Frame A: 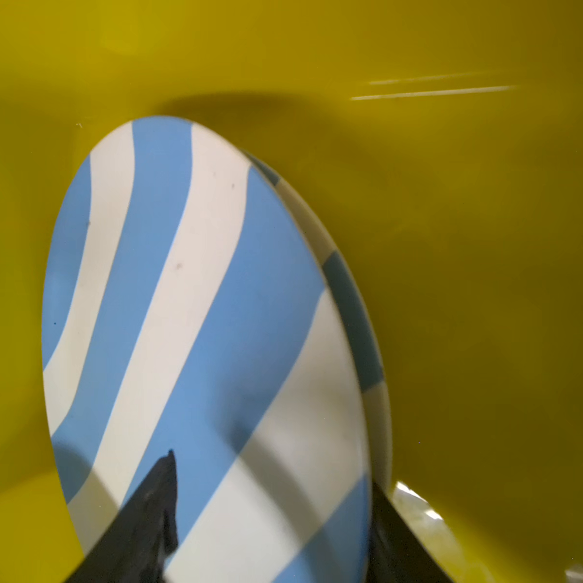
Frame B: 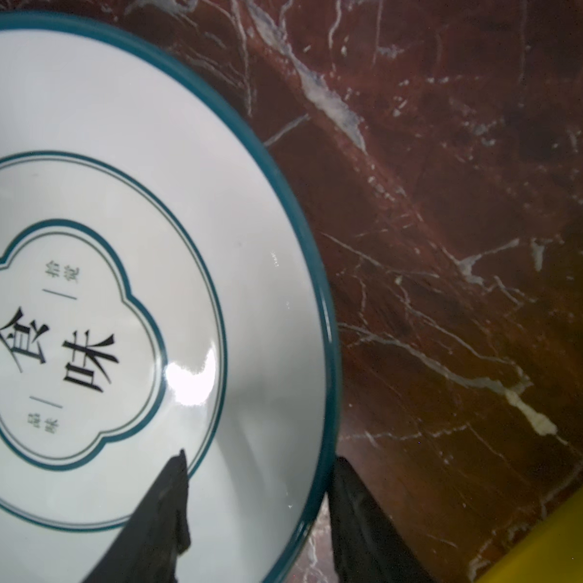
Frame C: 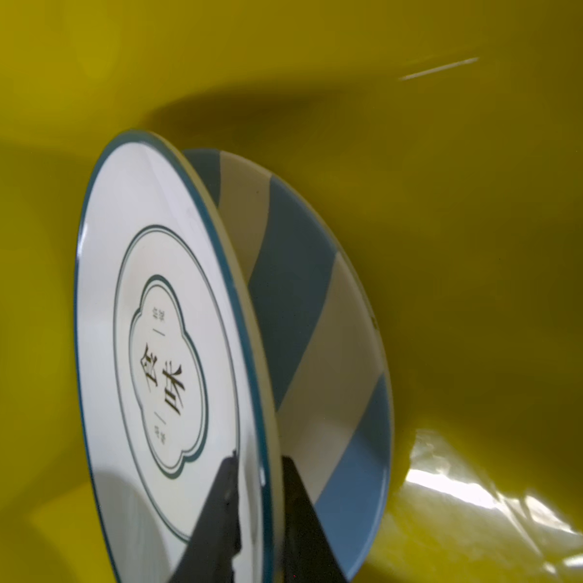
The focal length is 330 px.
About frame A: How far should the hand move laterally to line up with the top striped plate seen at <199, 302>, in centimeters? left 1.7cm
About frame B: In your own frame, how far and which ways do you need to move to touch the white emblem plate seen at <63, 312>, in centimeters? left 7.0cm; up 2.3cm; forward 4.5cm
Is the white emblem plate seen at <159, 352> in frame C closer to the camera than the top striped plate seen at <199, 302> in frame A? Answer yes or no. no
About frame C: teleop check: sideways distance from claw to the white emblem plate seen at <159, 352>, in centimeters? left 4.3cm
